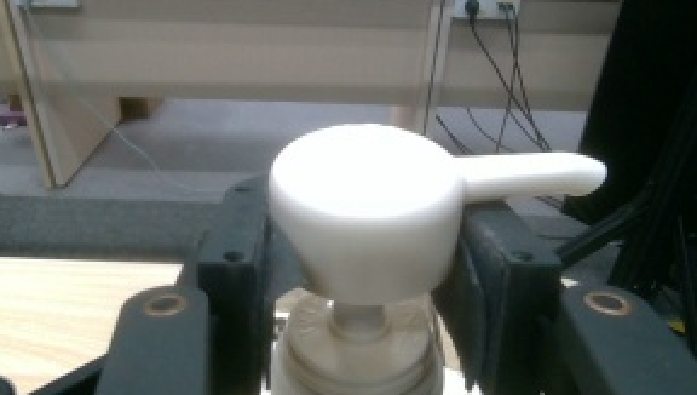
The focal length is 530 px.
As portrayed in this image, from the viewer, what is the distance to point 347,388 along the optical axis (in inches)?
3.63

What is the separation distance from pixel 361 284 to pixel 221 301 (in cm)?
2.2

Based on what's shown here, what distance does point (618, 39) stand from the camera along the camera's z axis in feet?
3.544

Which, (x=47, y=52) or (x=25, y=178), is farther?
(x=25, y=178)

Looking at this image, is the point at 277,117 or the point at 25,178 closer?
the point at 25,178

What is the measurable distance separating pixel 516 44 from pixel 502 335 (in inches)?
60.79

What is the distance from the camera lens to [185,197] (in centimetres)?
170.9

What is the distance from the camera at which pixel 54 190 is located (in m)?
1.690

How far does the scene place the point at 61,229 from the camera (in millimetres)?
1523

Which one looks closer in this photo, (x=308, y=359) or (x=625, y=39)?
(x=308, y=359)

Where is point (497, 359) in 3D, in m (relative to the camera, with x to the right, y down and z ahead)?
(0.022, 0.024, 0.080)

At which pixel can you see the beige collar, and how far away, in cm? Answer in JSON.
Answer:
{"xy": [354, 388], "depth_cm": 9.2}

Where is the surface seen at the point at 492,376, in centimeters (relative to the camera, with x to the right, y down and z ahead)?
(2.1, 2.7, 8.1)

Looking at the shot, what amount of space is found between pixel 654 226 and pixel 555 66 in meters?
0.561

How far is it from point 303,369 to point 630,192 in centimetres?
132.9

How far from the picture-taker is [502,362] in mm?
80

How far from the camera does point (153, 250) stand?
1474 millimetres

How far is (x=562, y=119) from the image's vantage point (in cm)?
173.5
